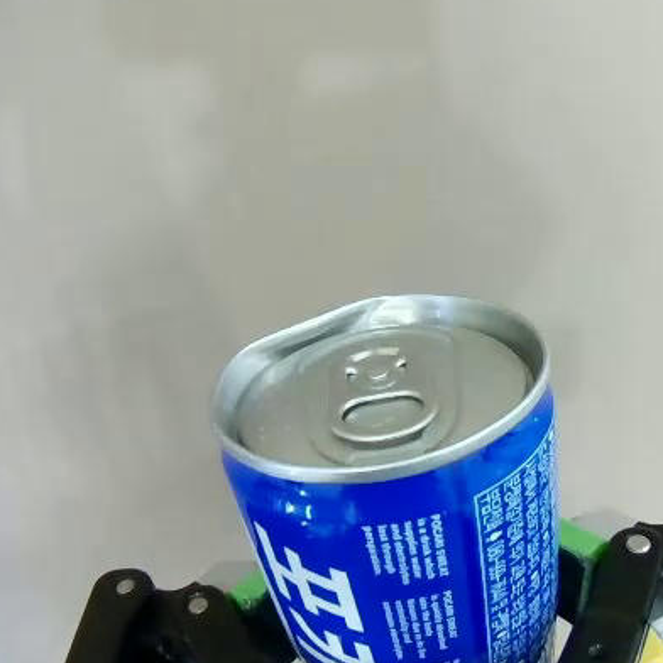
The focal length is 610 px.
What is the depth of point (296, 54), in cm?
13.9
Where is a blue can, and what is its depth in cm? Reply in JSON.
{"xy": [398, 520], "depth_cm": 8.1}
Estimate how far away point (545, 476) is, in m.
0.092
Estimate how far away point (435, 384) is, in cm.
9.6
